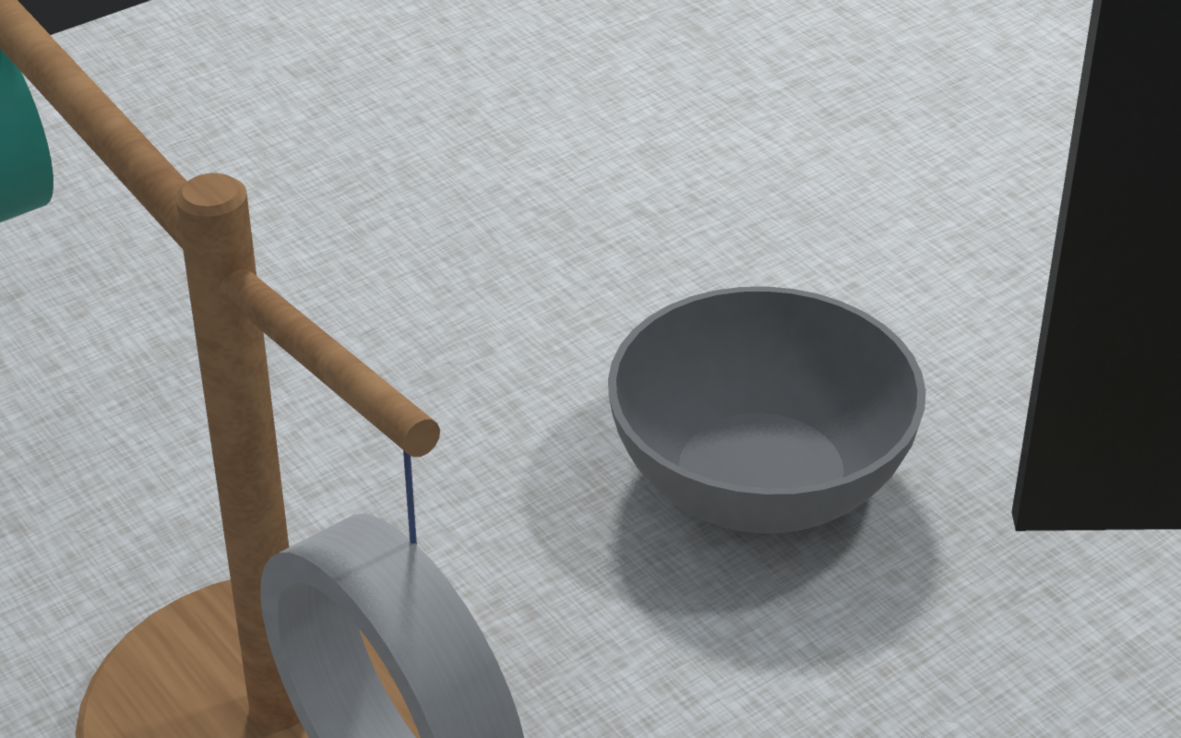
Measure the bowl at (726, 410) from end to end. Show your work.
Actual span ~ 11.1 cm
Edge pixels: (613, 415), (924, 404)
Span in the image = sqrt((924 - 613)**2 + (415 - 404)**2) = 311 px
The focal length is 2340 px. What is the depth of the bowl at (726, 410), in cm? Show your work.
Depth = focal length * actual span / span in the image = 2340 * 11.1 / 311 = 83.5 cm
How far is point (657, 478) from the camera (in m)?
0.82
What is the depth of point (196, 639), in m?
0.79
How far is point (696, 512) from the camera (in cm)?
82.4
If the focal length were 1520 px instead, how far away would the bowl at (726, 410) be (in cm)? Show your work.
Depth = focal length * actual span / span in the image = 1520 * 11.1 / 311 = 54.3 cm
